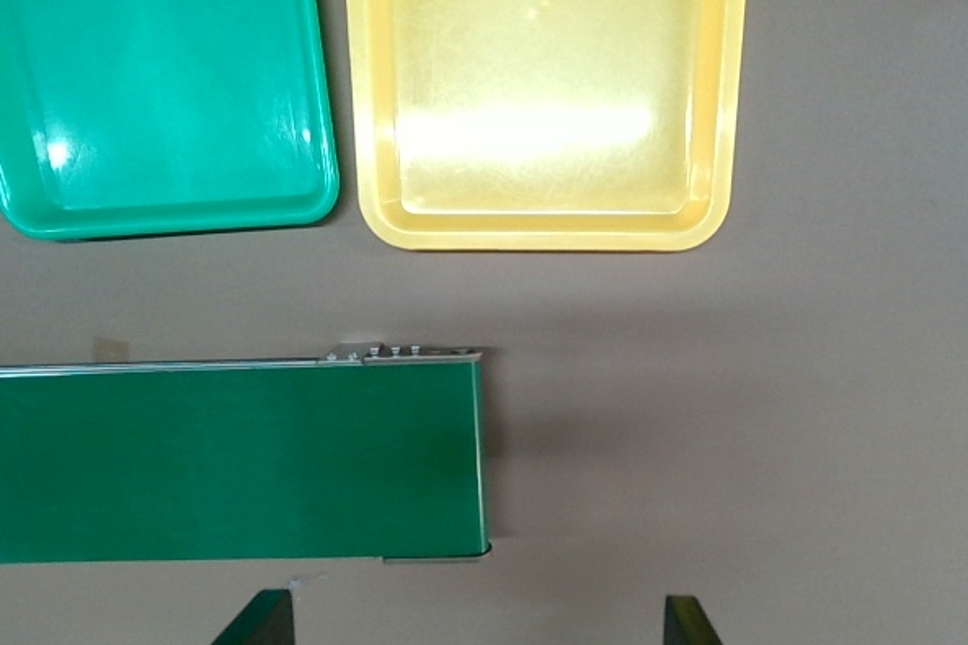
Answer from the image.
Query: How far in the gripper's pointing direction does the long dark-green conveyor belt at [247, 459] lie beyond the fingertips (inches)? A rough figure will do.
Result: Approx. 12 inches.
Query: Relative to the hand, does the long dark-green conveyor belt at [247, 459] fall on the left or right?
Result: Easy: left.
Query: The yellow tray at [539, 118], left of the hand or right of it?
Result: Right, I think.
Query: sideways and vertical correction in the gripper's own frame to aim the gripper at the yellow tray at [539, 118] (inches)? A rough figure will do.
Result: Move the gripper 1 inch right and 8 inches up.
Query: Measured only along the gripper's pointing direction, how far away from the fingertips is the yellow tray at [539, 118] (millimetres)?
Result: I'd say 323 millimetres.
